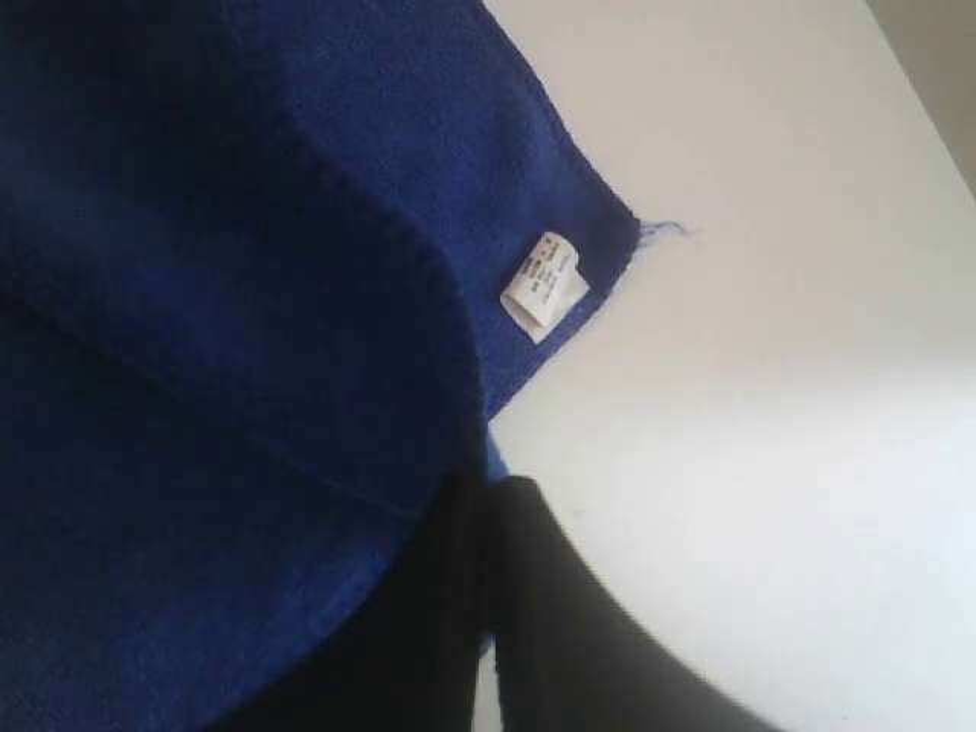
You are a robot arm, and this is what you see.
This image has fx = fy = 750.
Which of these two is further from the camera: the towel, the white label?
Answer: the white label
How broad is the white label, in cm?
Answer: approx. 1.9 centimetres
